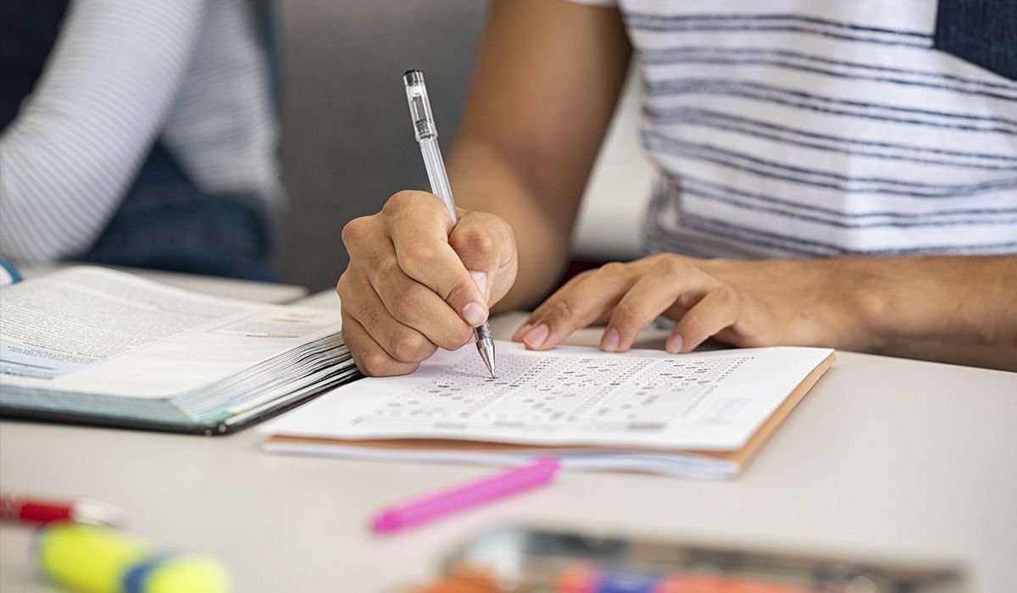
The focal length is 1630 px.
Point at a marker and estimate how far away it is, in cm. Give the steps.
Location: (464, 496)
Endpoints: (371, 527), (558, 466)
Size in pixels = √((558 - 371)² + (527 - 466)²) = 197 px
Physical size ≈ 6.8 cm
Depth = focal length × physical size / size in pixels = 1630 × 6.8 / 197 = 56.3 cm
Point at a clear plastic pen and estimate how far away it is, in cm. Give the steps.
Location: (439, 174)
Endpoints: (408, 70), (491, 375)
Size in pixels = √((491 - 408)² + (375 - 70)²) = 316 px
Physical size ≈ 14.2 cm
Depth = focal length × physical size / size in pixels = 1630 × 14.2 / 316 = 73.2 cm
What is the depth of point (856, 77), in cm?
89.3
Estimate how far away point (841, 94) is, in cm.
90.0
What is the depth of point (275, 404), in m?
0.672
